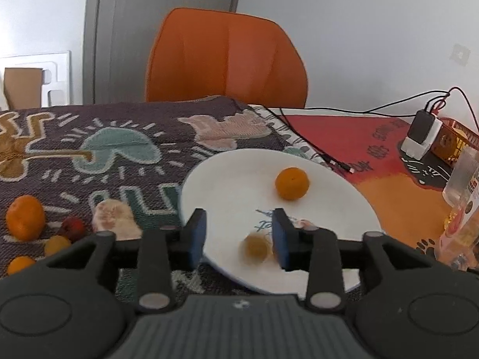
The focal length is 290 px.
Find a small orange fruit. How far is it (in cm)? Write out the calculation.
Position in the image: (293, 182)
Endpoints: (276, 189), (307, 177)
Span in pixels = sqrt((307 - 276)**2 + (189 - 177)**2) = 33 px
Real span ~ 3.8 cm
Distance = focal length * real span / span in pixels = 290 * 3.8 / 33 = 33.4 cm
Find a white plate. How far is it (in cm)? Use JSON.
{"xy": [234, 184], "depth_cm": 32.3}
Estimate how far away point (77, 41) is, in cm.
133.2
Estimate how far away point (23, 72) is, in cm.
121.1
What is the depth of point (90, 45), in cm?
137.5
